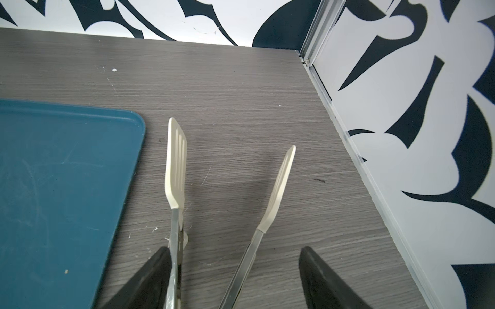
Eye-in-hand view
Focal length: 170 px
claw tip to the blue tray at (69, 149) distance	9.9 inches
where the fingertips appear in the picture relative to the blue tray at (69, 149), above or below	below
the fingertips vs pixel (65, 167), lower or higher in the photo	lower
